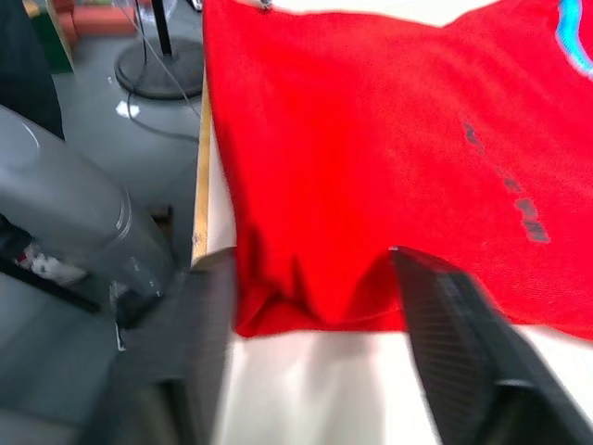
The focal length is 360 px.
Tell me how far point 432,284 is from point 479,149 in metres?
0.102

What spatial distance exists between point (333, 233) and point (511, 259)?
62 millimetres

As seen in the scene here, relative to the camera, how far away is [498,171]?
14.8cm

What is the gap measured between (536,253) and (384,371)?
6.9 cm

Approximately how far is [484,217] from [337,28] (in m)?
0.129

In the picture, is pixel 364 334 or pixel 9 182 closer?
pixel 364 334

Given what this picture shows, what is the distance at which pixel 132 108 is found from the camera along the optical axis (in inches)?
48.33

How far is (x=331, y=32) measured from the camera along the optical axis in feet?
0.623

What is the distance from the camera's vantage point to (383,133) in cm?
14.4

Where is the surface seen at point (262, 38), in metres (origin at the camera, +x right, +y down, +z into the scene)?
(-0.016, -0.081, 0.163)

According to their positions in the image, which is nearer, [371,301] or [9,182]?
[371,301]

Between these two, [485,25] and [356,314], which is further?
[485,25]

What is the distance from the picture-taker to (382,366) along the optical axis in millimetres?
108

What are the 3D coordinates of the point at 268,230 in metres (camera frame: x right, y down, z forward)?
(-0.009, 0.003, 0.111)

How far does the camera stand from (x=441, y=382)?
0.236 feet

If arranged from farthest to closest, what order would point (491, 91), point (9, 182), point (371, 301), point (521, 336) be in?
point (9, 182), point (491, 91), point (371, 301), point (521, 336)

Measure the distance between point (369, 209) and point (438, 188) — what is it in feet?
0.128

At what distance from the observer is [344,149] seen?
5.03 inches

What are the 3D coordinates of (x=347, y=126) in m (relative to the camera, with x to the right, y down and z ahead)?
(0.018, -0.034, 0.134)

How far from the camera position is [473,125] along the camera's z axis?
16.5 centimetres

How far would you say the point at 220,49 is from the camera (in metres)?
0.149

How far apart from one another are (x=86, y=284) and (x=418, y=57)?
35.65 inches

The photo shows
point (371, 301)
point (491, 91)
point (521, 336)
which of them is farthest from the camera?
point (491, 91)
